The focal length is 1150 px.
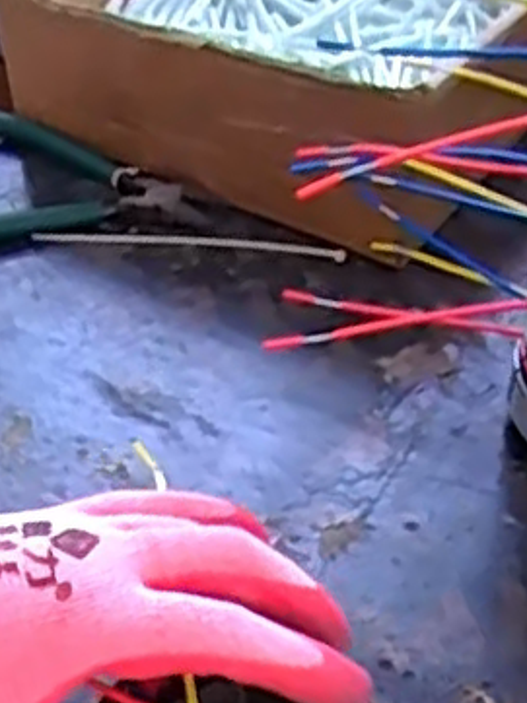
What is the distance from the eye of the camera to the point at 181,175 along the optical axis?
1.826 ft

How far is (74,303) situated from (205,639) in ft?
0.793

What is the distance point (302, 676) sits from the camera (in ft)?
0.993

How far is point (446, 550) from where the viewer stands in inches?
16.16

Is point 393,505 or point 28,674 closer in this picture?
point 28,674

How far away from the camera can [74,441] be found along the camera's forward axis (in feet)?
1.458

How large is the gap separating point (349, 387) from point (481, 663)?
0.135 m

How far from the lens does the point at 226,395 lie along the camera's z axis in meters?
0.467

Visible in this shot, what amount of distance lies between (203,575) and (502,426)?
0.186 m

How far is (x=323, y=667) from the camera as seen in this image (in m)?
0.304

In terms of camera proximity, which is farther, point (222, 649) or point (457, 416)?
point (457, 416)

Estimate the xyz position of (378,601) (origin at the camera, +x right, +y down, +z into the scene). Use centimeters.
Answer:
(3.9, 8.6, 39.1)

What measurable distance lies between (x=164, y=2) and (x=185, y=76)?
16.1 cm

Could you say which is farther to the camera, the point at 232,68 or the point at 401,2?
the point at 401,2

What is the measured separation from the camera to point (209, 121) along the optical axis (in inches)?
20.54

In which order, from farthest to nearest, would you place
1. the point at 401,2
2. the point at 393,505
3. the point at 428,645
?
the point at 401,2, the point at 393,505, the point at 428,645

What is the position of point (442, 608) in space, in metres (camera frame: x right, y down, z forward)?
(0.061, 0.088, 0.391)

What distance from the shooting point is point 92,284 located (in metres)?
0.515

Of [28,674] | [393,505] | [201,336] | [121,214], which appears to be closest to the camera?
[28,674]

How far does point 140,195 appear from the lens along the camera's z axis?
55.0 cm

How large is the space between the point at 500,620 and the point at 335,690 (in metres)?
0.102

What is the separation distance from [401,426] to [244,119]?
0.159 metres

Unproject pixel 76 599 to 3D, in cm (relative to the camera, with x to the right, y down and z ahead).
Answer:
(-4.7, 6.3, 28.9)
